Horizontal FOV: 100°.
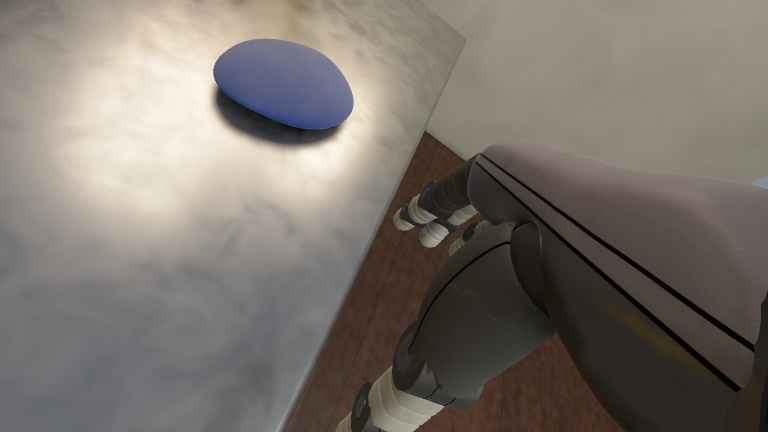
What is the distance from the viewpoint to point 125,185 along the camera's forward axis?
325mm

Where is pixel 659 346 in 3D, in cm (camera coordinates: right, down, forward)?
(3.6, 1.7, 4.3)

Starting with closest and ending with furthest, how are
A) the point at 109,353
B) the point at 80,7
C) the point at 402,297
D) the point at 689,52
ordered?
1. the point at 109,353
2. the point at 80,7
3. the point at 402,297
4. the point at 689,52

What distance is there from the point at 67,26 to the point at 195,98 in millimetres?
151

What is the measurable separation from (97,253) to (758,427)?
0.383m

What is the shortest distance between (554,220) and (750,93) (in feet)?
8.005

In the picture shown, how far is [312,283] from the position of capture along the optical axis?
1.214 feet

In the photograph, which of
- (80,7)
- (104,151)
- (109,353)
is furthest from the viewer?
(80,7)

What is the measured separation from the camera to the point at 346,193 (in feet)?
1.527

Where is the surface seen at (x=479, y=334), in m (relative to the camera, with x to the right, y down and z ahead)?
(0.022, 0.028, 0.076)

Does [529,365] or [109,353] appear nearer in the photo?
[109,353]

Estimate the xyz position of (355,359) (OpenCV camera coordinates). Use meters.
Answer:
(-0.107, 0.540, 1.230)

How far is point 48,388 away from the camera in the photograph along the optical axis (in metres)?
0.231

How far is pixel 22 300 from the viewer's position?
0.247m

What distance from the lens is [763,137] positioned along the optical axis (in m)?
1.722

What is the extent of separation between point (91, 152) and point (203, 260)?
155 mm

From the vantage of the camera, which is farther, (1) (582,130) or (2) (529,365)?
(1) (582,130)

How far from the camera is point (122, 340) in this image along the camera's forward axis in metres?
0.264

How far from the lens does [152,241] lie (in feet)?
1.021

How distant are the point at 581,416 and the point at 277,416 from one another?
1.937 m

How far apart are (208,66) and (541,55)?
185.7 centimetres

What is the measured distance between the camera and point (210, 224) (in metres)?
0.347

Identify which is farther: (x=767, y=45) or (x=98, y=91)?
(x=767, y=45)
